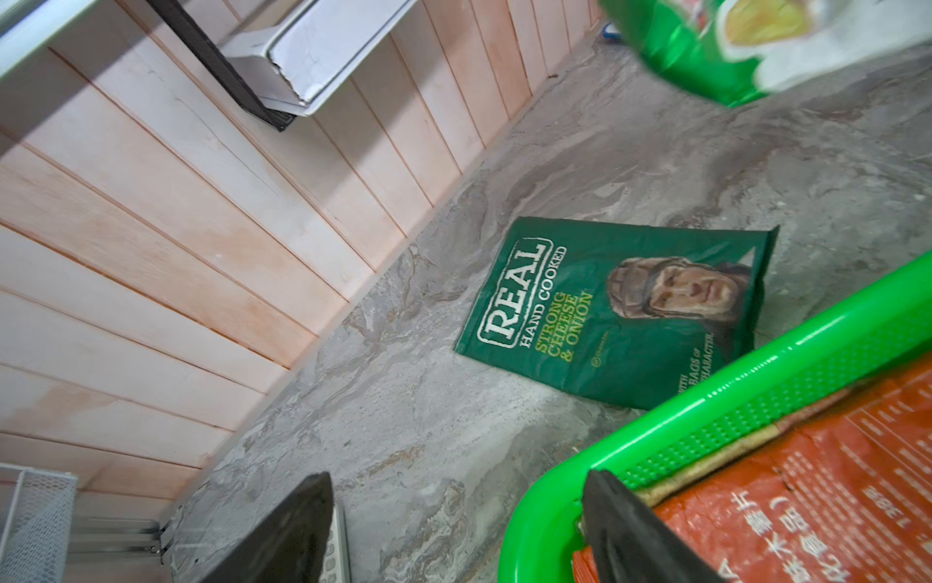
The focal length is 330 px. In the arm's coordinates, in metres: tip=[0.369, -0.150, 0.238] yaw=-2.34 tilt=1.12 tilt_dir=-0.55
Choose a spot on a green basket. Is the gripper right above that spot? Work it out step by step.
Green basket: pixel (674, 444)
Where the gripper would land: (550, 510)
Error right in the picture ≈ 0.075 m
Error up in the picture ≈ 0.029 m
Picture right, in the arm's axes = (cos(yaw), sin(yaw)) = (cos(-2.34), sin(-2.34)) = (-0.696, -0.718)
Picture up, in the arm's axes = (-sin(yaw), cos(yaw)) = (0.718, -0.696)
Move = error right · picture right + error up · picture up = 0.075 · (-0.696, -0.718) + 0.029 · (0.718, -0.696) = (-0.031, -0.074) m
Goal = tip + move = (0.369, -0.150) + (-0.031, -0.074) = (0.338, -0.224) m
Length of the move = √((-0.031)² + (-0.074)²) = 0.080 m
Lined up (within 0.02 m)? 0.080 ≥ 0.02, so no
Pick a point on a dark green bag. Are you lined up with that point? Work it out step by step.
Dark green bag: pixel (613, 312)
Where the gripper would land: (550, 510)
Error right in the picture ≈ 0.069 m
Error up in the picture ≈ 0.156 m
Picture right, in the arm's axes = (cos(yaw), sin(yaw)) = (cos(-2.34), sin(-2.34)) = (-0.696, -0.718)
Picture up, in the arm's axes = (-sin(yaw), cos(yaw)) = (0.718, -0.696)
Move = error right · picture right + error up · picture up = 0.069 · (-0.696, -0.718) + 0.156 · (0.718, -0.696) = (0.064, -0.158) m
Goal = tip + move = (0.369, -0.150) + (0.064, -0.158) = (0.433, -0.308) m
Length of the move = √(0.064² + (-0.158)²) = 0.170 m
Lined up (within 0.02 m)? 0.170 ≥ 0.02, so no
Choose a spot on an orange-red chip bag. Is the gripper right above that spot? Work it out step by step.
Orange-red chip bag: pixel (820, 508)
Where the gripper would land: (550, 510)
Error right in the picture ≈ 0.140 m
Error up in the picture ≈ -0.001 m
Picture right, in the arm's axes = (cos(yaw), sin(yaw)) = (cos(-2.34), sin(-2.34)) = (-0.696, -0.718)
Picture up, in the arm's axes = (-sin(yaw), cos(yaw)) = (0.718, -0.696)
Move = error right · picture right + error up · picture up = 0.140 · (-0.696, -0.718) + (-0.001) · (0.718, -0.696) = (-0.098, -0.100) m
Goal = tip + move = (0.369, -0.150) + (-0.098, -0.100) = (0.271, -0.250) m
Length of the move = √((-0.098)² + (-0.100)²) = 0.140 m
Lined up (within 0.02 m)? 0.140 ≥ 0.02, so no
